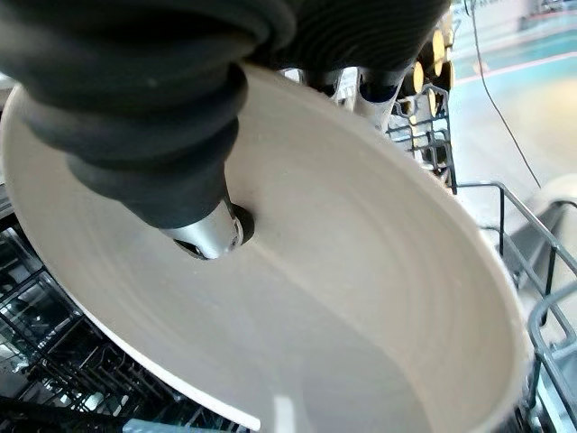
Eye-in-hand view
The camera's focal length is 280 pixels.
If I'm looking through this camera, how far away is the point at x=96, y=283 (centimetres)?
It's roughly 16.0 centimetres from the lens.

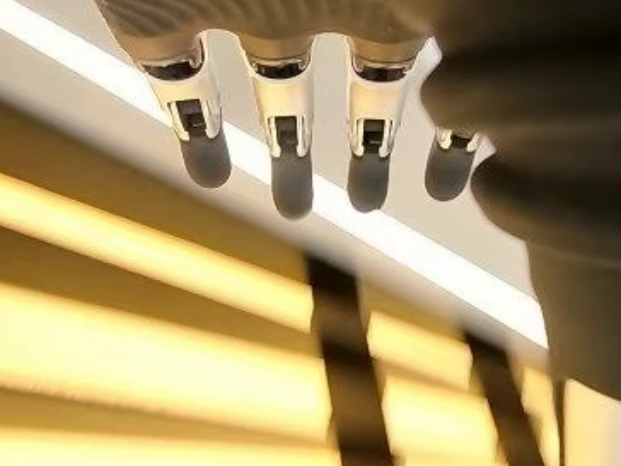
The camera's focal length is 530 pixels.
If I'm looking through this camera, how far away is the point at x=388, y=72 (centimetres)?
It's roughly 12.2 centimetres from the lens.

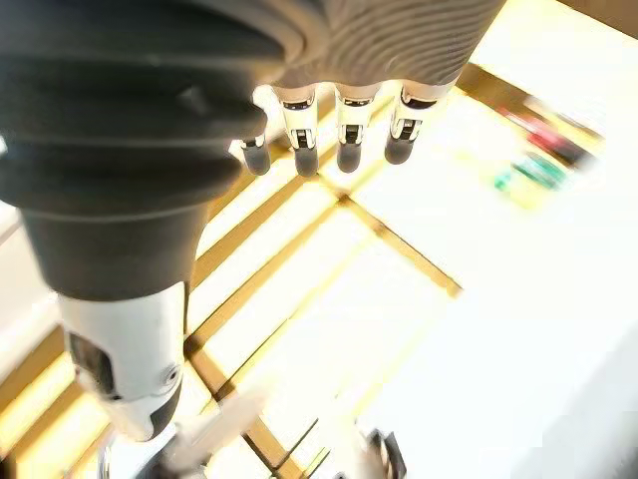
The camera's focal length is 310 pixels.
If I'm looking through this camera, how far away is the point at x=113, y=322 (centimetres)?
It's roughly 9.6 centimetres from the lens.

